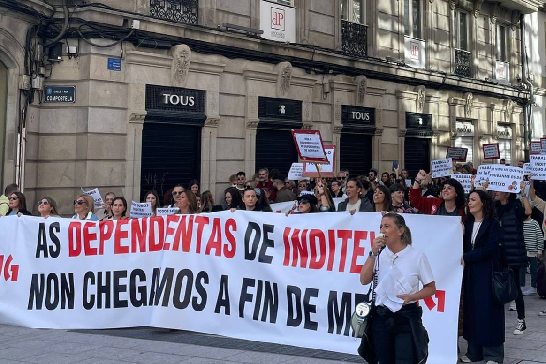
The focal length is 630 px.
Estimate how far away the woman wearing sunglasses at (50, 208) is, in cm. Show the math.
Endpoints: (37, 207), (57, 207)
True size ~ 25.0 cm
Size in pixels = 57 - 37 = 20 px
Distance = focal length * true size / size in pixels = 630 * 25.0 / 20 = 787.5 cm
